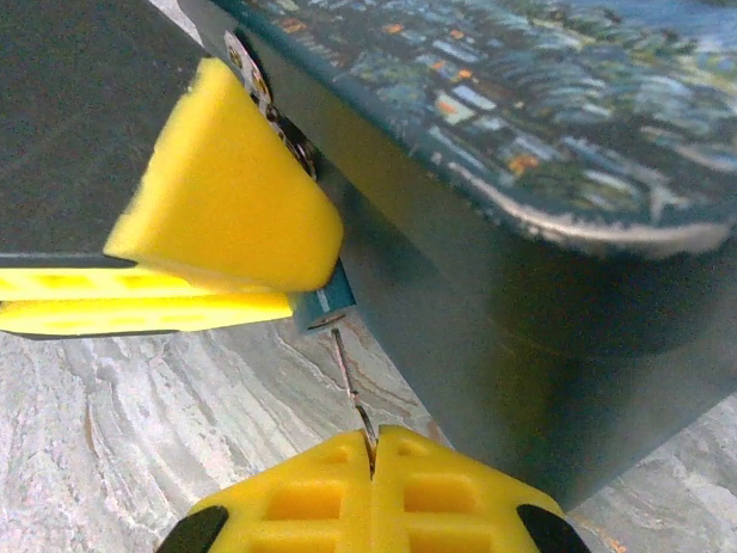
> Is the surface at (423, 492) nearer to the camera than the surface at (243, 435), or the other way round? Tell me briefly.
The surface at (423, 492) is nearer the lens.
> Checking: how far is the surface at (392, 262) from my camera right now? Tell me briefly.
Approximately 9.0cm.
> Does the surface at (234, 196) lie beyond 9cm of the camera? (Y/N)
N
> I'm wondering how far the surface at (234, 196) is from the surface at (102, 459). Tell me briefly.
Approximately 14.7cm.
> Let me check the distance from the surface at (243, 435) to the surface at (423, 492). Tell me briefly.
Best guess: 9.8cm.
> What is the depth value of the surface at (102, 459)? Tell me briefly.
16.5cm, roughly.
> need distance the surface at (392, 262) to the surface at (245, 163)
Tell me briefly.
Roughly 3.5cm.
